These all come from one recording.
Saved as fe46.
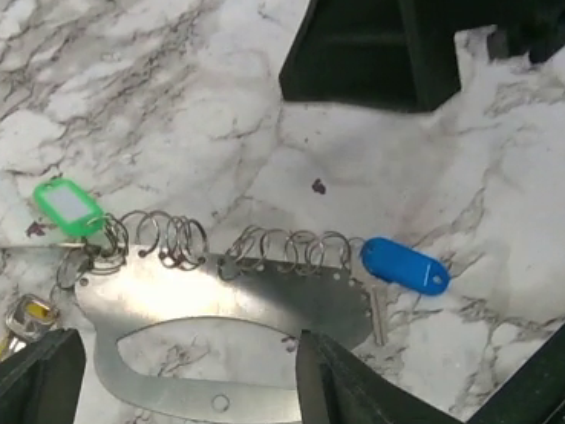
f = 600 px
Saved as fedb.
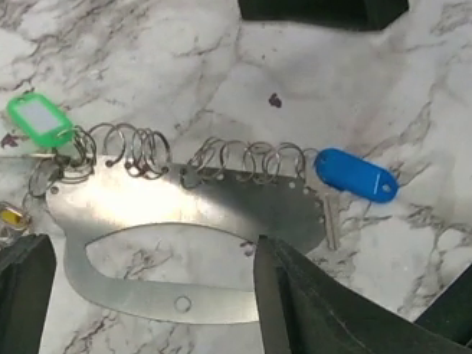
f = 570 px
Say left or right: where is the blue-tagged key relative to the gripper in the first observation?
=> right
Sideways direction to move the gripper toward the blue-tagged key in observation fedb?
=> right
